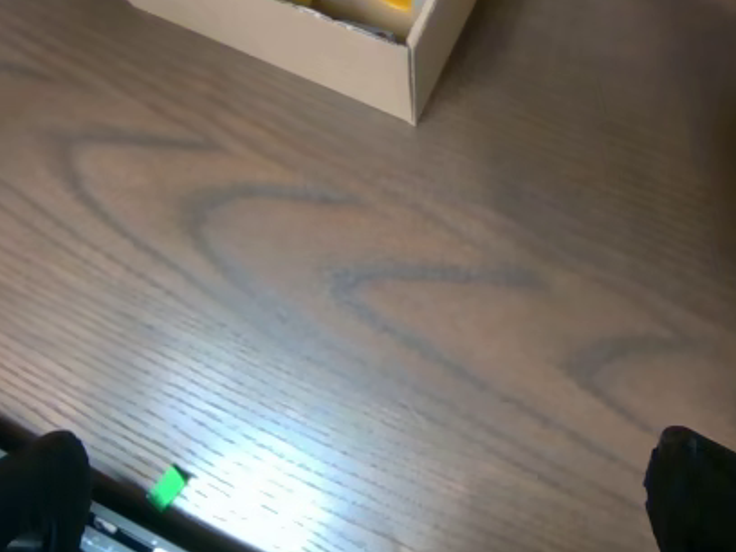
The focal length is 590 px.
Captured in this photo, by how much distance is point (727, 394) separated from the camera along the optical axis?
307 mm

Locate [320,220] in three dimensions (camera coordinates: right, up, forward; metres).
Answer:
(-0.027, 0.031, 0.334)

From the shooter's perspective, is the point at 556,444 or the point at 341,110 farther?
the point at 341,110

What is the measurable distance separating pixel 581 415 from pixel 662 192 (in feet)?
0.421

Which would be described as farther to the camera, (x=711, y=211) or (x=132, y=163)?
(x=132, y=163)

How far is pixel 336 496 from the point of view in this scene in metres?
0.322

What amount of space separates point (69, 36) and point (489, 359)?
0.321m

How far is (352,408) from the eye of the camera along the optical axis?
0.325 m

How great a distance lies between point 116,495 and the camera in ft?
1.093

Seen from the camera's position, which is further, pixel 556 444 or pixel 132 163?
pixel 132 163

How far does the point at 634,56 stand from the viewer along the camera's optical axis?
323 mm

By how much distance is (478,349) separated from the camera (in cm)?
32.0

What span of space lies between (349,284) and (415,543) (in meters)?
0.144

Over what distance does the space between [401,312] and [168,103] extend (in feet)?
0.614

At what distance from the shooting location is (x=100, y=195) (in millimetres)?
347

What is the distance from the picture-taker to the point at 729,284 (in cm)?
31.0

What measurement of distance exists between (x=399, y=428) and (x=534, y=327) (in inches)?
3.61

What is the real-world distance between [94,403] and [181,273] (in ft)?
0.298

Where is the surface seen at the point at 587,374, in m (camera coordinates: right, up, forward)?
(0.117, -0.052, 0.314)

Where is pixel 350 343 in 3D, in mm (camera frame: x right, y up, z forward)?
(-10, -38, 327)

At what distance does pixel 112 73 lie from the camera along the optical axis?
352 mm
